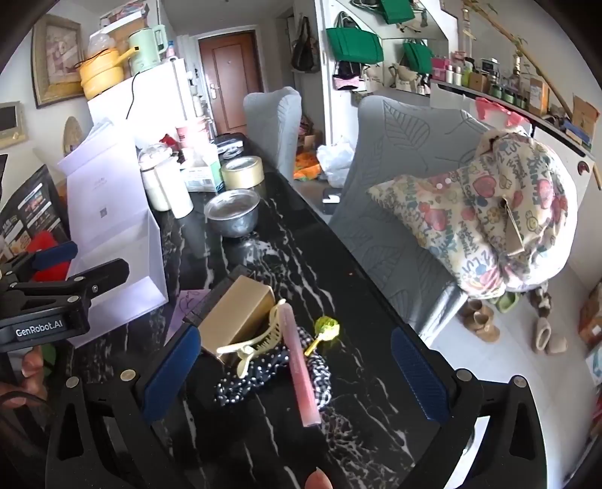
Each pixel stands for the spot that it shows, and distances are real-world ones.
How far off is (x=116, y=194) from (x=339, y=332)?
52.1 cm

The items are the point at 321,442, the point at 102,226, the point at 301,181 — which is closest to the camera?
the point at 321,442

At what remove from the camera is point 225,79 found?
9.137ft

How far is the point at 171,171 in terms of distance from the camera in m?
0.405

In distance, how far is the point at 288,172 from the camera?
2.222ft

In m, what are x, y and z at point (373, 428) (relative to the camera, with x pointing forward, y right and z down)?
(0.172, 0.076, 0.168)

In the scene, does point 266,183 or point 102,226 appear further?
point 266,183

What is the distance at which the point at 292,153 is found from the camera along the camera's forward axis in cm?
64.1

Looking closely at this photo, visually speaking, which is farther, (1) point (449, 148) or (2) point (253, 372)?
(1) point (449, 148)

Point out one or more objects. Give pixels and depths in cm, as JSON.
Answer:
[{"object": "pink tube", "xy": [301, 369], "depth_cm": 19.2}]

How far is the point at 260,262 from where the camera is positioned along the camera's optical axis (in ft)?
1.147

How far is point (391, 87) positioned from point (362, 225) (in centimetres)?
206.2

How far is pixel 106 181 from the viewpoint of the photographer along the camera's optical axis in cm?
38.2

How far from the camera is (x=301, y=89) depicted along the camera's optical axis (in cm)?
213.3

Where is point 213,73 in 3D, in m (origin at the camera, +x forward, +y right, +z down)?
(2.639, -1.305, -2.912)

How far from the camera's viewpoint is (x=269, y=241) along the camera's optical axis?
0.382 meters

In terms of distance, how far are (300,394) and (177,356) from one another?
0.437 feet

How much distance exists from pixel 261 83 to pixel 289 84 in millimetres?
840
